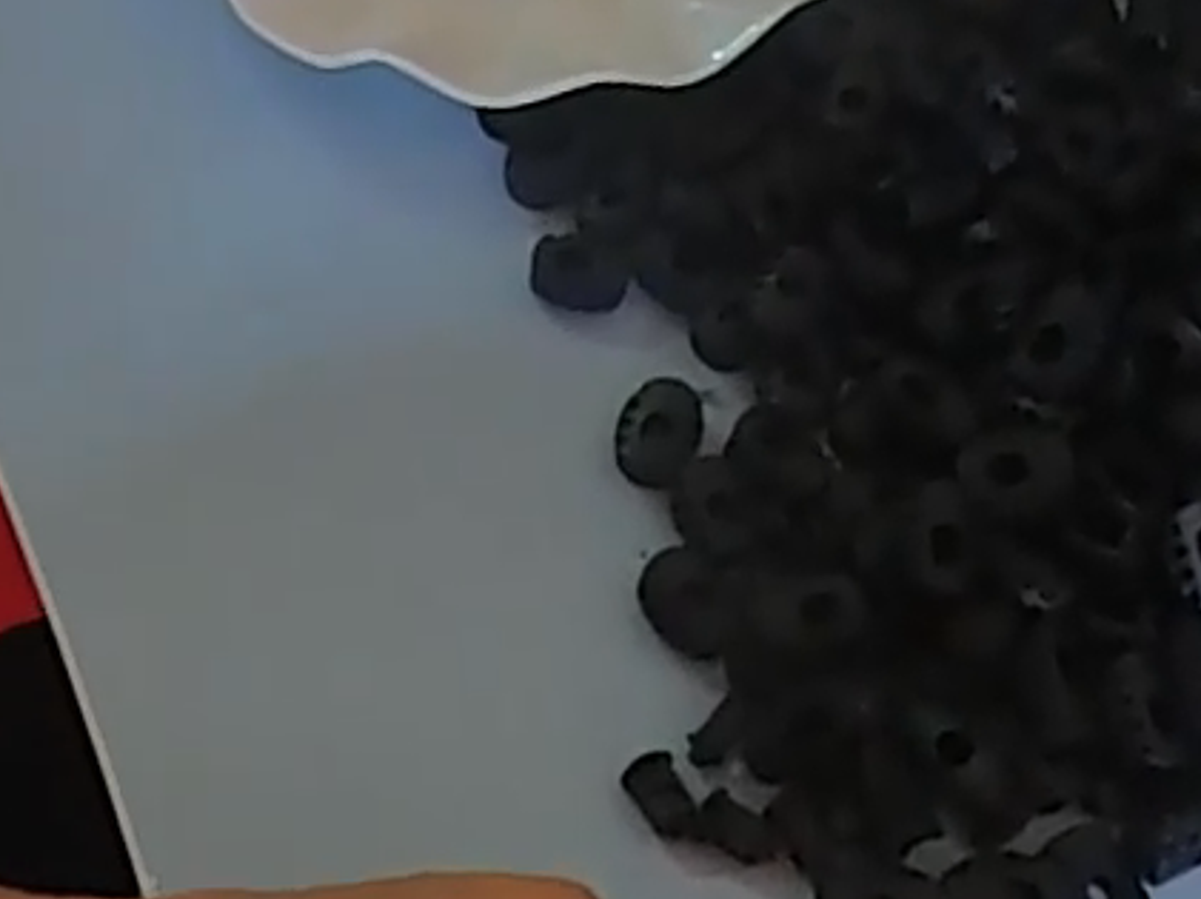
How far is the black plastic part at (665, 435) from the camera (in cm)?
33.1
